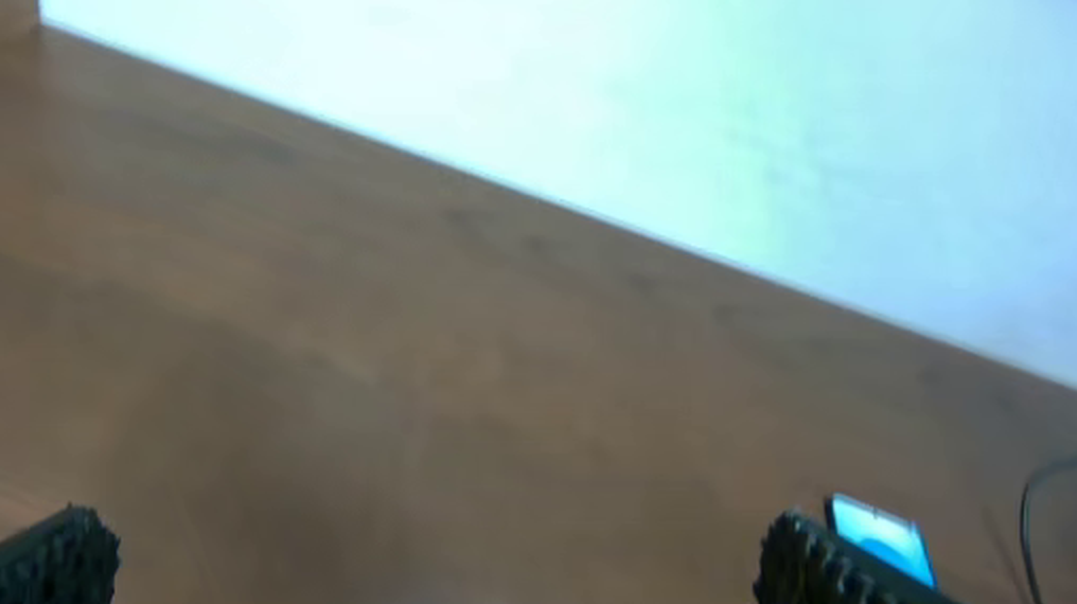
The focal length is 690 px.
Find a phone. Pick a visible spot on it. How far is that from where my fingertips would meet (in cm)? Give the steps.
Where the fingertips would meet: pixel (435, 550), depth ≈ 9.5 cm
Phone: pixel (887, 535), depth ≈ 52.3 cm
Ahead = object depth - fingertip depth = 52.3 - 9.5 = 42.8 cm
Right of the fingertips ≈ 34.2 cm
Down from the fingertips ≈ 14.2 cm
Straight-line distance = √(ahead² + right² + down²) = √(42.8² + 34.2² + 14.2²) = 56.6 cm
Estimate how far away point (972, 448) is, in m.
0.648
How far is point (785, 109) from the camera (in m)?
0.678
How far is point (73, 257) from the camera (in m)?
0.518
